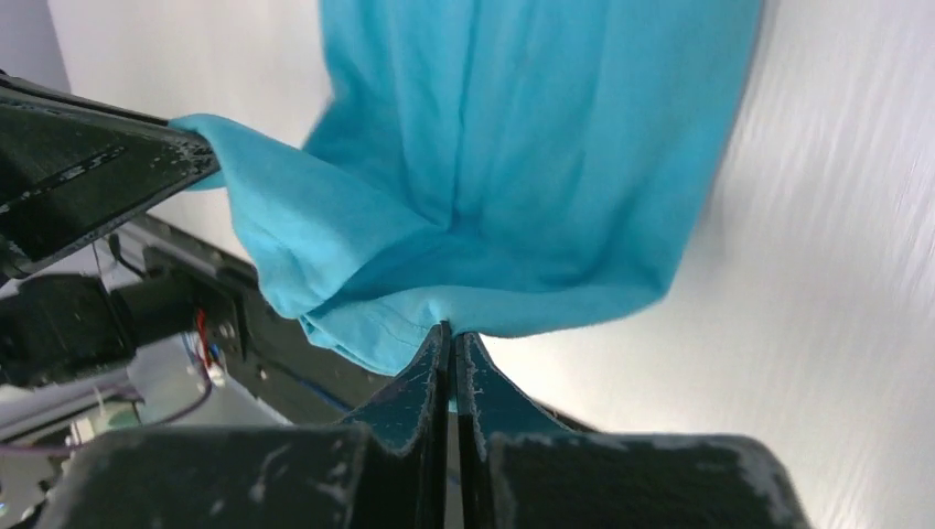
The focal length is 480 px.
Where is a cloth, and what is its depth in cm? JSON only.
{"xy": [496, 165], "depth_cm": 21.6}
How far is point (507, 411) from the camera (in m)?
0.081
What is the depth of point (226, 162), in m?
0.184
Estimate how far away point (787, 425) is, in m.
0.176
